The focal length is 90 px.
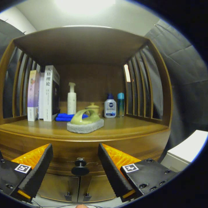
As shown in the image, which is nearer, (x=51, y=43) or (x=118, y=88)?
(x=51, y=43)

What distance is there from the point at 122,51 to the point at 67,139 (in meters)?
0.487

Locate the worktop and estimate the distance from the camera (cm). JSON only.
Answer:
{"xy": [34, 130], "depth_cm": 18.5}

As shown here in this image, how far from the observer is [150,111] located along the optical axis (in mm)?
358

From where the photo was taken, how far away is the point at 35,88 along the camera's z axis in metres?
0.296

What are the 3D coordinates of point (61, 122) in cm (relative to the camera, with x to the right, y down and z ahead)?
(-15.3, 7.9, 31.4)

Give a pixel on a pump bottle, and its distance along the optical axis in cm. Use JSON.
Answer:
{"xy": [71, 99], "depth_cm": 41.6}

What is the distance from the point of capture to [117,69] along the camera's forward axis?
1.938 feet

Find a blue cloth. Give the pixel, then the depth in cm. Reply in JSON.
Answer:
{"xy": [63, 117], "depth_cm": 34.5}

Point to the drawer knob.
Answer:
[80,167]

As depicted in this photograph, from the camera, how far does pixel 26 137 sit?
0.145 metres

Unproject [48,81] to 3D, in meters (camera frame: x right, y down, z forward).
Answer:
(-0.212, -0.105, 0.317)

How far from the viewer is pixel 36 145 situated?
0.492 ft

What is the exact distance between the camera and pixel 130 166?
0.072 meters

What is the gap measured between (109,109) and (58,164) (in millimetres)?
364

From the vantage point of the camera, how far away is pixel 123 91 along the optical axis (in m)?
0.594

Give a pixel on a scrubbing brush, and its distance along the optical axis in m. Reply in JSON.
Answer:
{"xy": [86, 121], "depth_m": 0.229}

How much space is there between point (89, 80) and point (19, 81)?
385 millimetres

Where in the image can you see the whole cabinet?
[60,189]

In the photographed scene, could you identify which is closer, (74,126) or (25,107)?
(74,126)

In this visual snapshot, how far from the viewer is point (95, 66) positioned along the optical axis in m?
0.561

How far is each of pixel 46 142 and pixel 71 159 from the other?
6.9 cm

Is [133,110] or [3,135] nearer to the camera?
[3,135]
